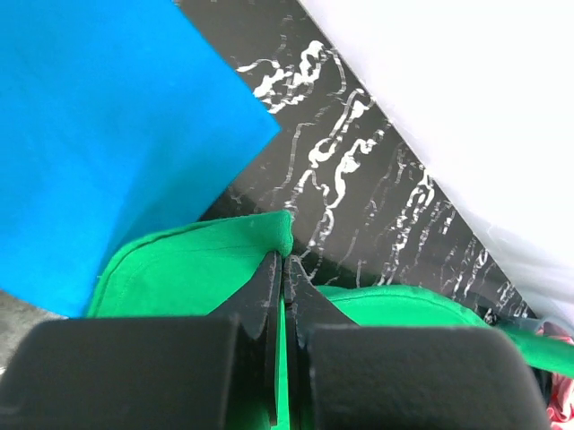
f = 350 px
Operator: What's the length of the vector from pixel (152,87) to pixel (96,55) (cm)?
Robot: 4 cm
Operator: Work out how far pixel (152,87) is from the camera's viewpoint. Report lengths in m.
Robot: 0.23 m
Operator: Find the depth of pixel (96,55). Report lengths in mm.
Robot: 214 mm
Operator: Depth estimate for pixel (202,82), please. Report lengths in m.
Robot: 0.25 m
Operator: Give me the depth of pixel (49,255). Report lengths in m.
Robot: 0.22 m
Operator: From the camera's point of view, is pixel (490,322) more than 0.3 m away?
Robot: Yep
